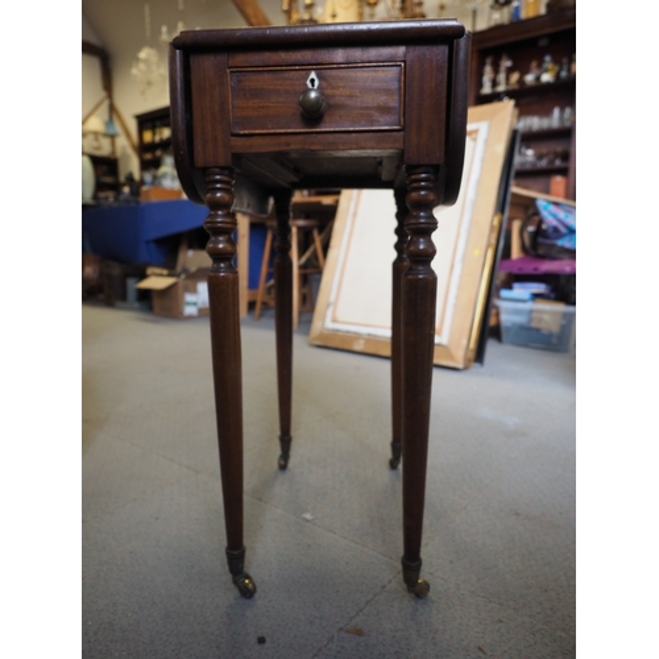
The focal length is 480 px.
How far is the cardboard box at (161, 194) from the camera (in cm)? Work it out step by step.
Edges: (139, 194), (182, 191)
True size ≈ 37.8 cm
Size in pixels = √((182 − 139)² + (194 − 191)²) = 43 px
Depth = focal length × true size ÷ size in pixels = 480 × 37.8 ÷ 43 = 422.0 cm
